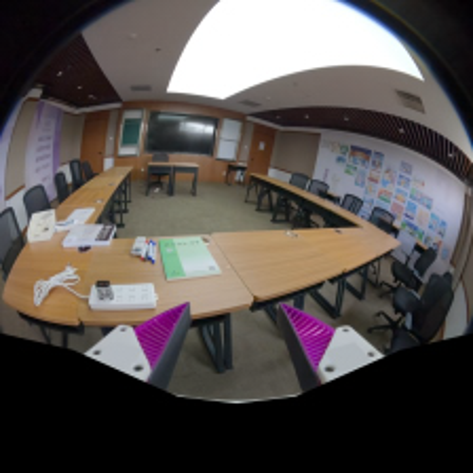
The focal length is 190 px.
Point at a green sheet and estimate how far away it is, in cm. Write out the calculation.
Location: (188, 258)
Endpoints: (162, 260), (209, 255)
Size in pixels = sqrt((209 - 162)^2 + (260 - 255)^2) = 47 px
Real size ≈ 19.5 cm
Distance = focal length * real size / size in pixels = 190 * 19.5 / 47 = 78.8 cm
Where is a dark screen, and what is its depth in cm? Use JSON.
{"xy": [180, 131], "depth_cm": 500.1}
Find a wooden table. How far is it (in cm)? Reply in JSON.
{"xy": [254, 254], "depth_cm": 87.1}
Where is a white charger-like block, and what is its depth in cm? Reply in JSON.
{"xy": [123, 296], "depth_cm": 44.7}
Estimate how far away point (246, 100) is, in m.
3.883
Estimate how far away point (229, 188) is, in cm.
578.8
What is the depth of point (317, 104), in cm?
292.5
